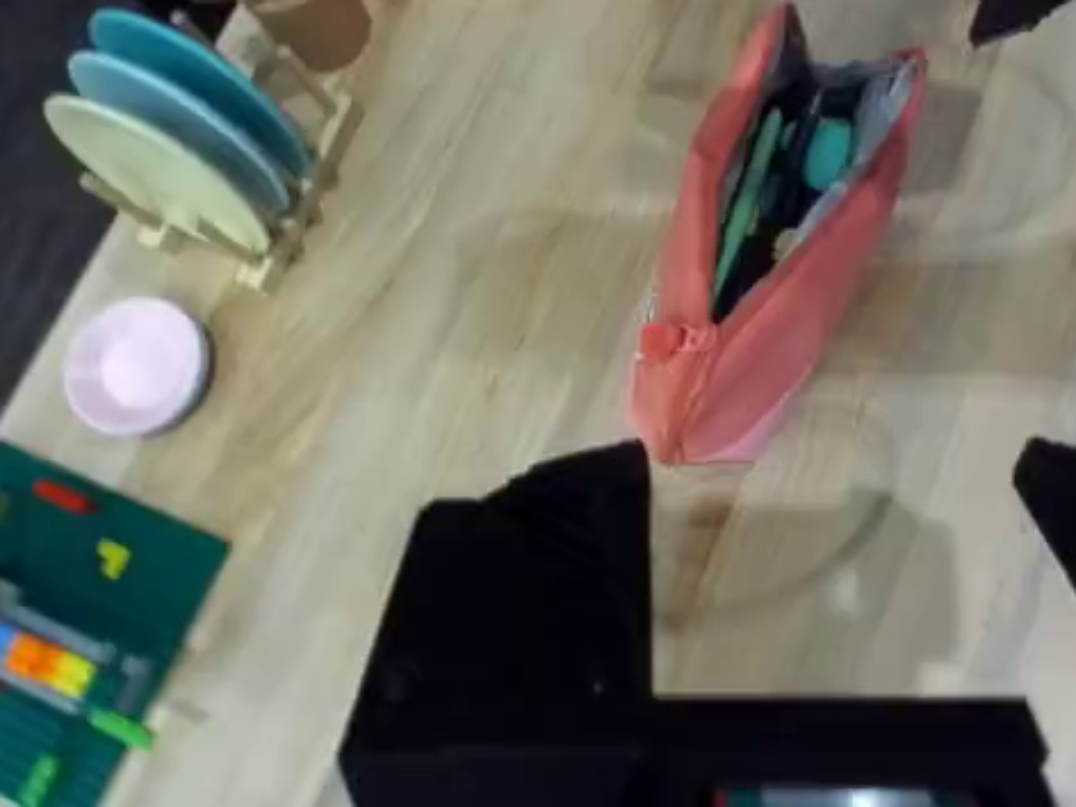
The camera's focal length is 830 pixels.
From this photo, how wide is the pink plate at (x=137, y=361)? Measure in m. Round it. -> about 0.08 metres
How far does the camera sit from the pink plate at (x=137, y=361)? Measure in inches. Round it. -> about 18 inches
